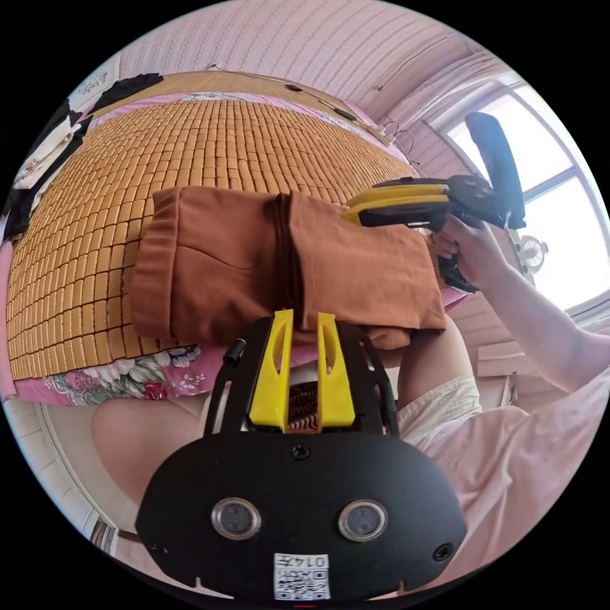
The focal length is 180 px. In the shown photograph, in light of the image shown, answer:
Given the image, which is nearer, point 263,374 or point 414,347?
point 263,374

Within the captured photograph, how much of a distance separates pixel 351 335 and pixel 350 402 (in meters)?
0.04

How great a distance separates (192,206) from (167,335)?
0.15m

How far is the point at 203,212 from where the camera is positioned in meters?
0.18

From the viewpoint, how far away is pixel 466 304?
122.0cm

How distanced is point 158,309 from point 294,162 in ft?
1.47

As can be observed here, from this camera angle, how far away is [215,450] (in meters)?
0.04

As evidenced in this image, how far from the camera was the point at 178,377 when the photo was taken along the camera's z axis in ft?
0.62

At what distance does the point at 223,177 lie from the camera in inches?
10.20

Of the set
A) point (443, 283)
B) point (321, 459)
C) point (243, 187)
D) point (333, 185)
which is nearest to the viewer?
point (321, 459)

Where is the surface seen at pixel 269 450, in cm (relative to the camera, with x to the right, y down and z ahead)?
(-1.2, 4.3, 4.6)

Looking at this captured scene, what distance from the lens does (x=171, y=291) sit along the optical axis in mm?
142

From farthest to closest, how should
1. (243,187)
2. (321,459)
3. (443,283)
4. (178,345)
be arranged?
1. (443,283)
2. (243,187)
3. (178,345)
4. (321,459)

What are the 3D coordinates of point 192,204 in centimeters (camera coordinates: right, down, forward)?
(-14.1, -13.2, 17.0)

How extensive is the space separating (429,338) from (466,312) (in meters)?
1.37

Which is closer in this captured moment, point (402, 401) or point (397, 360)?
point (402, 401)

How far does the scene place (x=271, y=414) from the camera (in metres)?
0.06

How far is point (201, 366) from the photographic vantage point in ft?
0.66

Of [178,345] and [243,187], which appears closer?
[178,345]

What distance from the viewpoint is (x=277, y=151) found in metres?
0.35

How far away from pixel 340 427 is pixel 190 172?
0.42 m

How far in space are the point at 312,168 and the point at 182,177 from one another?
315 mm

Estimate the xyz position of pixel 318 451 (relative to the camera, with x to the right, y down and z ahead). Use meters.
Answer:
(0.003, 0.043, 0.046)
